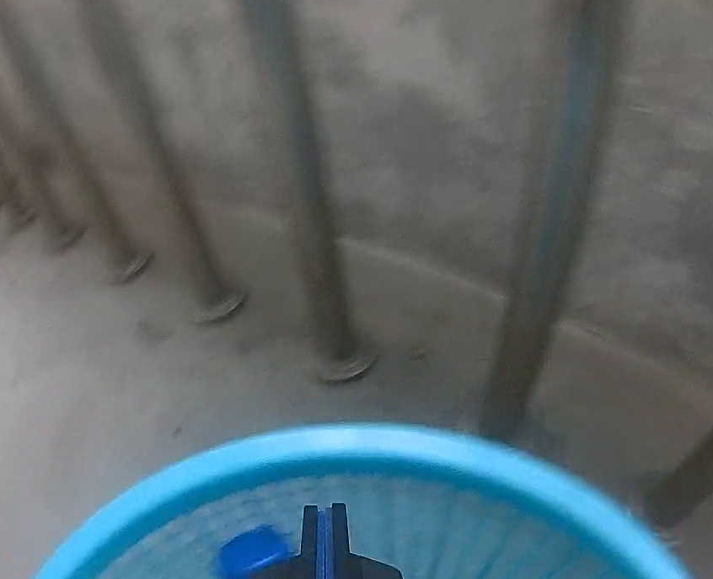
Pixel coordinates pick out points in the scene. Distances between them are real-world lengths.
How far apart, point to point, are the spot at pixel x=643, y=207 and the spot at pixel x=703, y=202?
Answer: 4.3 cm
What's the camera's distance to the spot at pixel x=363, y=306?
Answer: 47.4 cm
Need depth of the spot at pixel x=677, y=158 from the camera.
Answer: 26.9 cm
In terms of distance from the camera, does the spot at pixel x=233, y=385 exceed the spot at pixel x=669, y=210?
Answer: Yes
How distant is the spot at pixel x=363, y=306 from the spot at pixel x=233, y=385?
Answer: 13.7 cm
